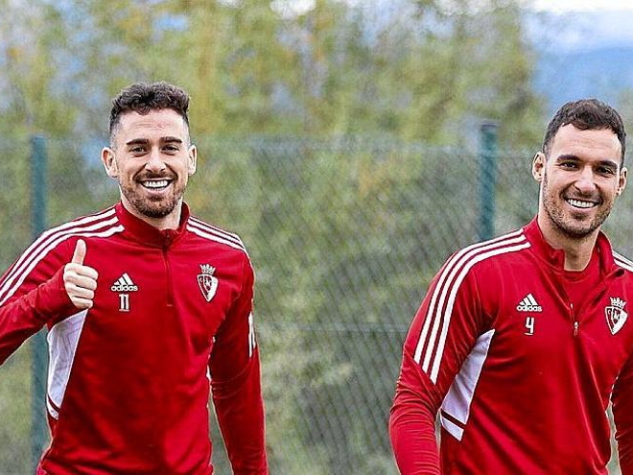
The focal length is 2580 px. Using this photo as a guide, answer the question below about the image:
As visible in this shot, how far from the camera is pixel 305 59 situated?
20985mm

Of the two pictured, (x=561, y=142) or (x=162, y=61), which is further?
(x=162, y=61)

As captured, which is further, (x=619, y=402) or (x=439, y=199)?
(x=439, y=199)

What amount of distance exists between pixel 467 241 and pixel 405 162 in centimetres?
73

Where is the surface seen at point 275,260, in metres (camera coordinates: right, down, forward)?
(-0.21, 0.12, 13.19)

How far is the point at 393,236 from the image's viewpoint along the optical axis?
41.7 ft

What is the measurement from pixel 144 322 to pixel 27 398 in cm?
694

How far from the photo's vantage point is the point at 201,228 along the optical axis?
8493 mm

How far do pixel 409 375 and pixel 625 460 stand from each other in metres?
1.06

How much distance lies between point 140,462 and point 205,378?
1.50 ft

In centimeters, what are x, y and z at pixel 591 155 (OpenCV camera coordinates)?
(79, -24, 745)

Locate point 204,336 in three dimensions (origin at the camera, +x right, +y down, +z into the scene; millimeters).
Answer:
(-351, 311, 8126)

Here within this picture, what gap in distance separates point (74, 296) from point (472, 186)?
529cm

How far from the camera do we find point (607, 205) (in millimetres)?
7479

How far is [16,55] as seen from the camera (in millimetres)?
21457

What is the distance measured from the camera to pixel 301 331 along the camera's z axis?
12.9 metres

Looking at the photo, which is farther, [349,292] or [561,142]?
[349,292]

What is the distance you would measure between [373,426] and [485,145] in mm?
1610

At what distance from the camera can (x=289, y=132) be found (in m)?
19.8

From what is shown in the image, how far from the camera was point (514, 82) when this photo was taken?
2517 cm

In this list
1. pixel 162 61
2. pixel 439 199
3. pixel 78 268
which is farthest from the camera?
pixel 162 61

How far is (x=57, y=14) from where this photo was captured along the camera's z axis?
21519 mm

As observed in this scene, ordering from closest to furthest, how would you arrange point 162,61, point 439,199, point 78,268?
point 78,268
point 439,199
point 162,61
